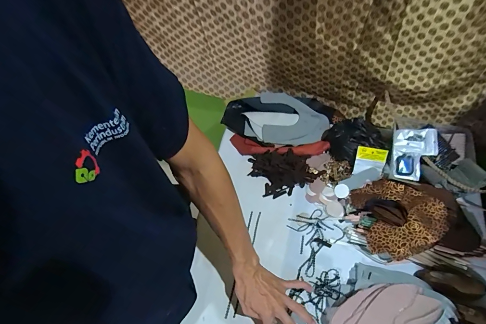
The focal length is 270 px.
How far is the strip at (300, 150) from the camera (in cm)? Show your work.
Edges: (230, 142), (328, 149)
Real size ≈ 26.4 cm
Size in the image = √((328 − 230)² + (149 − 142)²) = 98 px
Distance = focal length × real size ÷ size in the image = 270 × 26.4 ÷ 98 = 72.7 cm
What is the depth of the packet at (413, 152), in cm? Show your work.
Edges: (414, 129), (414, 181)
Real size ≈ 13.1 cm
Size in the image = 181 − 129 = 52 px
Distance = focal length × real size ÷ size in the image = 270 × 13.1 ÷ 52 = 68.0 cm
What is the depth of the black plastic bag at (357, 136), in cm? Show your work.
Edges: (328, 151), (377, 128)
Real size ≈ 14.0 cm
Size in the image = √((377 − 328)² + (151 − 128)²) = 54 px
Distance = focal length × real size ÷ size in the image = 270 × 14.0 ÷ 54 = 70.0 cm
